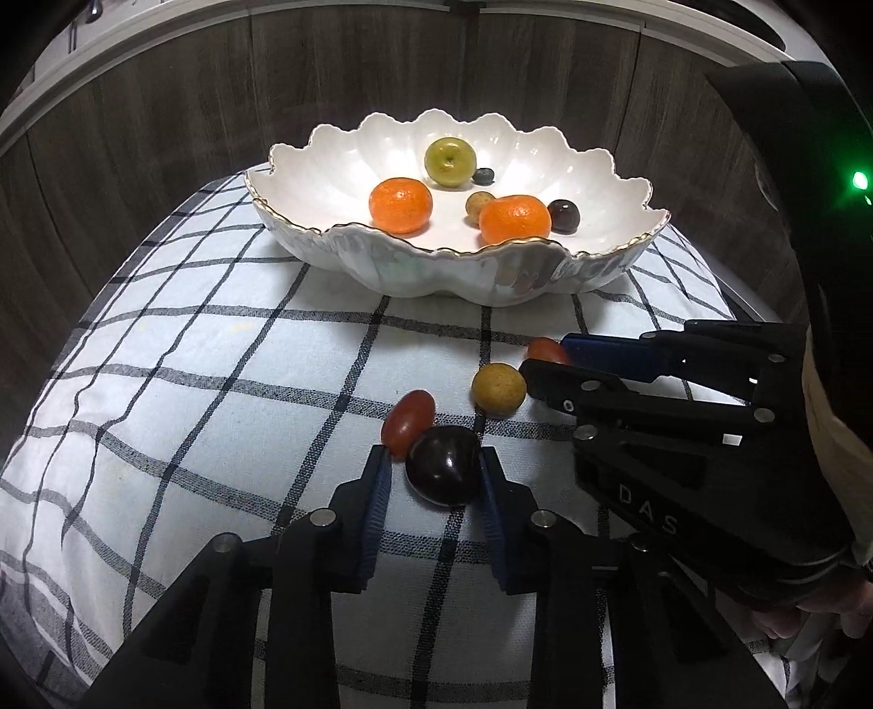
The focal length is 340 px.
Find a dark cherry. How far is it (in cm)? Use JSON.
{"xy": [443, 471], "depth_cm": 10.8}
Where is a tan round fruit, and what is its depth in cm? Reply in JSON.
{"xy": [498, 390], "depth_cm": 13.4}
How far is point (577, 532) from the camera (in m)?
0.071
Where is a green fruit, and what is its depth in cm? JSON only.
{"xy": [450, 158], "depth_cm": 24.9}
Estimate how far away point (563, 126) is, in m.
0.447
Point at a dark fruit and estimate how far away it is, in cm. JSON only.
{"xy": [565, 212], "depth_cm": 22.1}
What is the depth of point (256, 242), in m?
0.227
